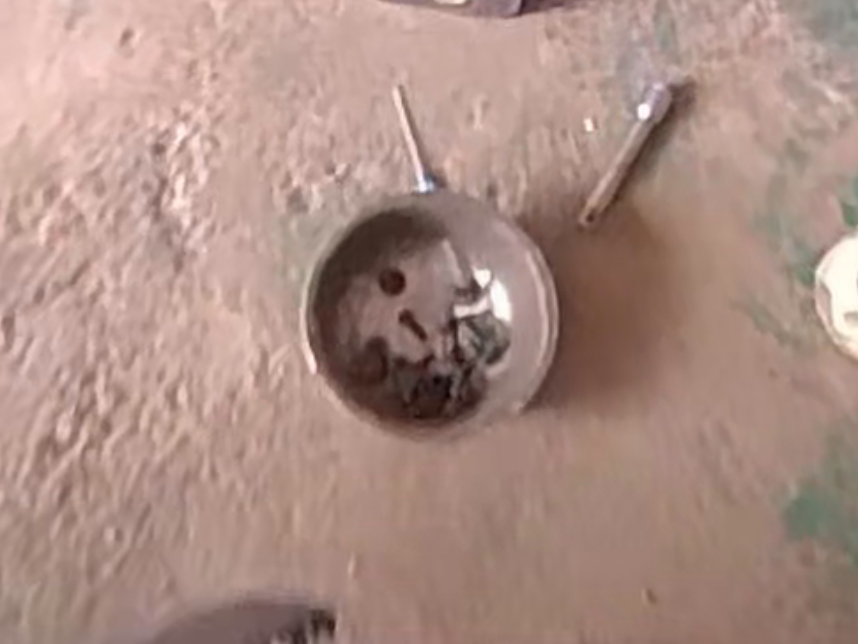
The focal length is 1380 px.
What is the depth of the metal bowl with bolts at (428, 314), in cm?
93.8
